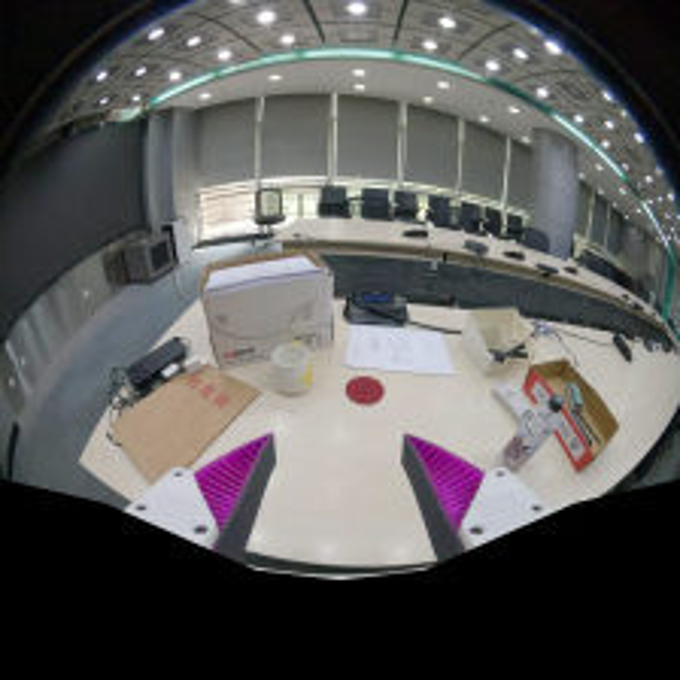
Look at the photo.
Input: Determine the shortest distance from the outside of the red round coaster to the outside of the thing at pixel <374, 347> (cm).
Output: 4.5
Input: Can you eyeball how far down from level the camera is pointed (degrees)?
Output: 35
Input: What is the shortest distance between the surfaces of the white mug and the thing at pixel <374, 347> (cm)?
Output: 11.9
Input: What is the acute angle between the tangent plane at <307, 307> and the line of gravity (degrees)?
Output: 2
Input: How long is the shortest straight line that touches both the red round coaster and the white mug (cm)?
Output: 8.4
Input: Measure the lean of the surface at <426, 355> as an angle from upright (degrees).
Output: 88
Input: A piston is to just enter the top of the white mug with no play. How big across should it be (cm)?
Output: 7.2
